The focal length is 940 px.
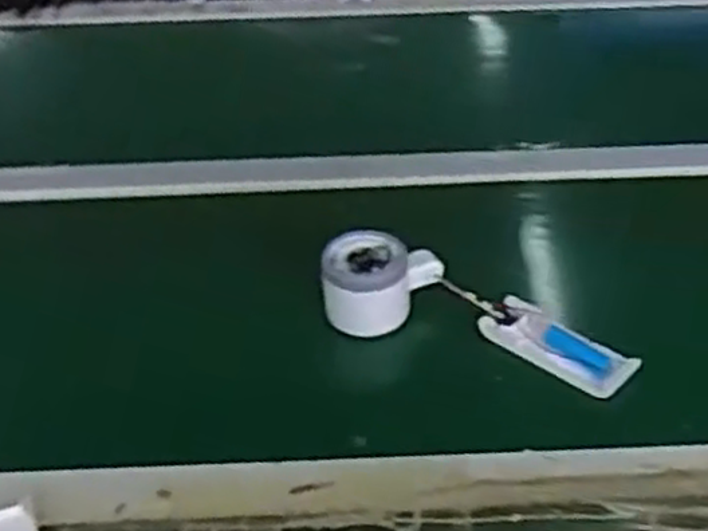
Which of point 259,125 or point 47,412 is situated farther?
point 259,125

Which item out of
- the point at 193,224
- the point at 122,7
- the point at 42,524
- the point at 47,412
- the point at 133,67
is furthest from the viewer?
the point at 133,67

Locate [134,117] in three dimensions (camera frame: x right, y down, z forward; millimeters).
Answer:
(-302, -203, 1343)

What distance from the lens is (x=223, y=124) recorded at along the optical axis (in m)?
1.367

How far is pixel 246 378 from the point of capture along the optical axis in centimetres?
84.7

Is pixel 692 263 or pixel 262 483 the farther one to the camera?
pixel 692 263

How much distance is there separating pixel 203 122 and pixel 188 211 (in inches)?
21.86

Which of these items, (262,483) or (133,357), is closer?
(262,483)

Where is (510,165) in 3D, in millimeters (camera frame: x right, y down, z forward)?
(151, -95, 913)

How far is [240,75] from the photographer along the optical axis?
4.395ft

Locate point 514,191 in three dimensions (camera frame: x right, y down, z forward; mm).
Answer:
(153, -70, 902)

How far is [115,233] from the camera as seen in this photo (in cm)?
79.9

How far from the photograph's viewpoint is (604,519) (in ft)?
1.666

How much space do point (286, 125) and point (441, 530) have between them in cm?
96.3

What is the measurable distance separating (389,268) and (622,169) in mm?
361

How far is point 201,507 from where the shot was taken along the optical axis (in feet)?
1.764

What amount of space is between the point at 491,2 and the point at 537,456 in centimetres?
69.5

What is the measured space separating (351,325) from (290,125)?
0.800 m

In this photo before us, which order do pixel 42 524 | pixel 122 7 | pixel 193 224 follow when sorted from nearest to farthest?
1. pixel 42 524
2. pixel 193 224
3. pixel 122 7

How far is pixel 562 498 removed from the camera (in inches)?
20.43

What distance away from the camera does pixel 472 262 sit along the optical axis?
908 millimetres

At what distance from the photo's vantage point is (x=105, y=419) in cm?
77.4

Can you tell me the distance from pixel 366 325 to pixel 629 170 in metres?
0.381
